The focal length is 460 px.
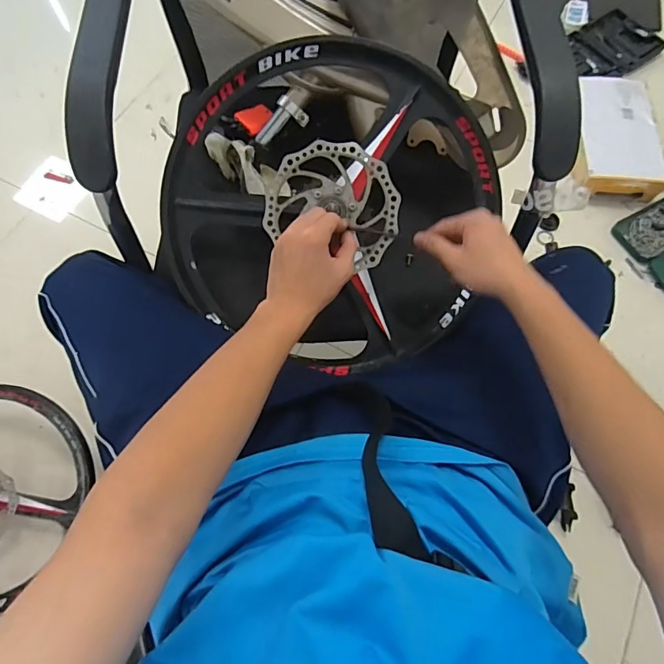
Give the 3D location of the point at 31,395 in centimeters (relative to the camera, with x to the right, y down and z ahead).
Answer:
(-59.4, 12.4, 91.5)

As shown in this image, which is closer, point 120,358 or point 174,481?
point 174,481

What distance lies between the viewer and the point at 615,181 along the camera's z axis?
114.3cm

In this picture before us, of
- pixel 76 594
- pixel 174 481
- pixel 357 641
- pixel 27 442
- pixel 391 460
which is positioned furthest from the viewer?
pixel 27 442

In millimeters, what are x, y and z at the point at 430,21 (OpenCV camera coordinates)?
(125, -394, 578)

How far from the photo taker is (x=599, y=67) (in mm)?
1338

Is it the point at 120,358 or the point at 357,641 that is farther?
the point at 120,358

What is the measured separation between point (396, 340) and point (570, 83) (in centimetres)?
33.9

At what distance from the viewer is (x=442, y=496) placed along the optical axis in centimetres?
40.4

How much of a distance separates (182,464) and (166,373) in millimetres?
183

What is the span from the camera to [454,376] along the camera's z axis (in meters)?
0.573

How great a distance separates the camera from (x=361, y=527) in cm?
34.9

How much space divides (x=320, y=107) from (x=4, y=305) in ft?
3.050

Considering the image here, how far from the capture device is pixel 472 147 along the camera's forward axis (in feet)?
1.834

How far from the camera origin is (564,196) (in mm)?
512

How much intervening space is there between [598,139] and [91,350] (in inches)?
51.17

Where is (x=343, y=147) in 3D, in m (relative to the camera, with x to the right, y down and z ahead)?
(0.013, -0.207, 0.514)

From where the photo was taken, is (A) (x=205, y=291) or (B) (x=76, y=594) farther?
(A) (x=205, y=291)

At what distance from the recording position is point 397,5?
0.567 metres

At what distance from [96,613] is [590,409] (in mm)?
349

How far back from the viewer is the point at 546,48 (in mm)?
494

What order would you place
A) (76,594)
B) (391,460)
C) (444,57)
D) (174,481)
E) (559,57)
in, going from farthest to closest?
(444,57), (559,57), (391,460), (174,481), (76,594)

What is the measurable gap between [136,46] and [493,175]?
44.01 inches
